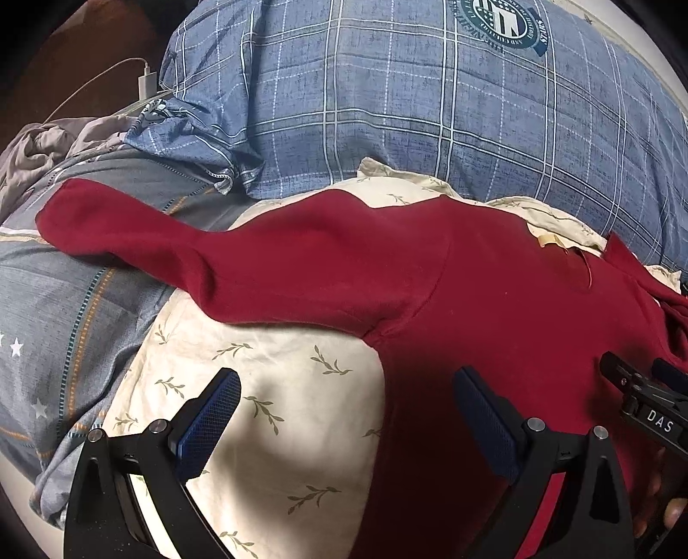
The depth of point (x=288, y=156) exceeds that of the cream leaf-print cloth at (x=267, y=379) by 0.172 meters.
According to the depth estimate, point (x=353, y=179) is 0.319 meters from the camera.
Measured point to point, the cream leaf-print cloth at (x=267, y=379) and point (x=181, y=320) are 0.110 meters apart.
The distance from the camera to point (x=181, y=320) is 0.210 meters.
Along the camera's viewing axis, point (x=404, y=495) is 0.118 meters out.
